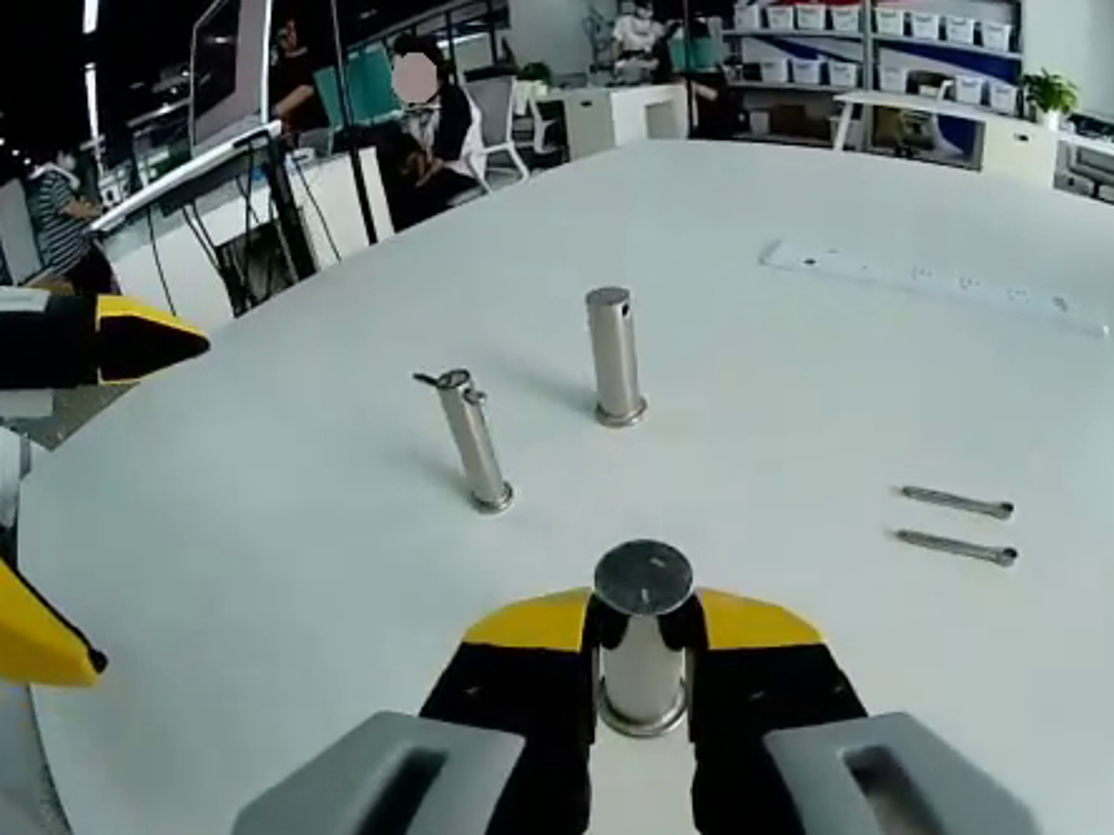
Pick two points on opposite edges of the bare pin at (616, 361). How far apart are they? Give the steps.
True size ~ 6.8 cm
Endpoints: (609, 286), (622, 426)
Size in the image = sqrt((622 - 609)**2 + (426 - 286)**2) = 141 px
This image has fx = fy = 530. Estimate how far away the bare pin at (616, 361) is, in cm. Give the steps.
Distance from the camera = focal length * true size / size in the image = 530 * 6.8 / 141 = 25.6 cm
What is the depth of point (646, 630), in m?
0.099
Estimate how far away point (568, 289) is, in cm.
40.2
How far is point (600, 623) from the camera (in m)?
0.102
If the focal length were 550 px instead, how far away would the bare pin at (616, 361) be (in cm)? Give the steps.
Distance from the camera = focal length * true size / size in the image = 550 * 6.8 / 141 = 26.5 cm
